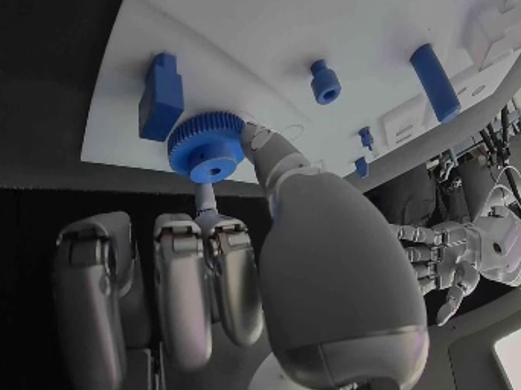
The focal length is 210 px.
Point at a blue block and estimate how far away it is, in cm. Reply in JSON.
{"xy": [160, 96], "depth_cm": 6.6}
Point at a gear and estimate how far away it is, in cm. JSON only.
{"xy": [207, 145], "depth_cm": 12.4}
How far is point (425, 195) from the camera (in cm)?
110.8
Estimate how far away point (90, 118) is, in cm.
8.3
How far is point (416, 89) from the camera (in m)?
0.135
